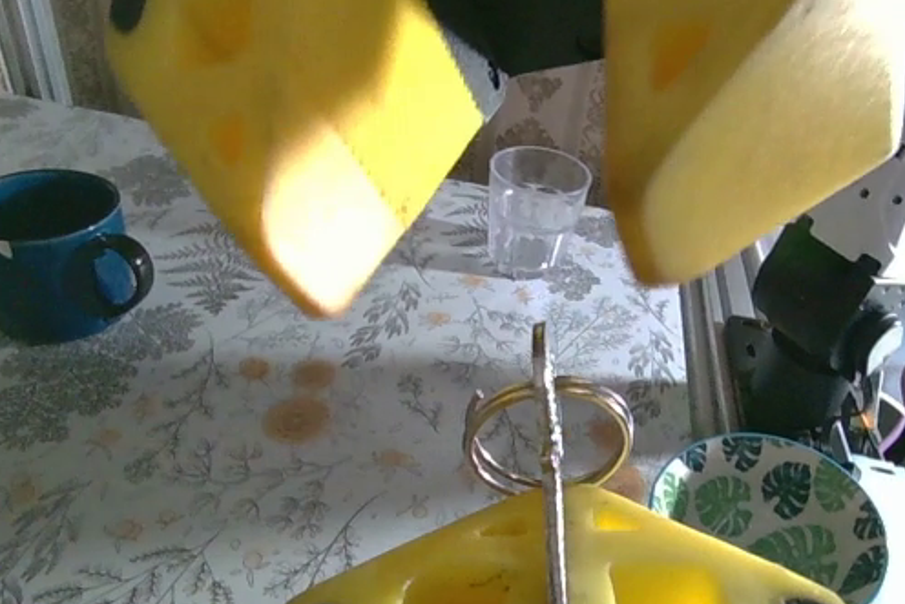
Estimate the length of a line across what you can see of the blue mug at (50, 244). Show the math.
Real size ≈ 11.7 cm
Endpoints: (19, 172), (91, 336)
Apparent size = √((91 - 19)² + (336 - 172)²) = 179 px
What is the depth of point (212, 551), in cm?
36.4
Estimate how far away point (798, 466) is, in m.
0.414
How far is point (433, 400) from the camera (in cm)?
47.5
